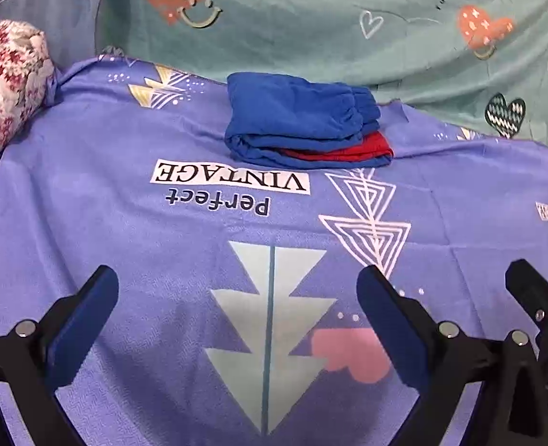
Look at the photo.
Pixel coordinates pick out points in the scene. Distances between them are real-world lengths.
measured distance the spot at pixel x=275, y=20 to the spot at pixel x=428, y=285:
44.5 cm
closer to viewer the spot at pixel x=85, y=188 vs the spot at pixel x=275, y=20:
the spot at pixel x=85, y=188
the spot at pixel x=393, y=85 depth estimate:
46.7 cm
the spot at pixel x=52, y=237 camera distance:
22.6 cm
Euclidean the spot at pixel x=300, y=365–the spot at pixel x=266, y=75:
36.2 cm
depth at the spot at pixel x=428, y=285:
25.8 cm
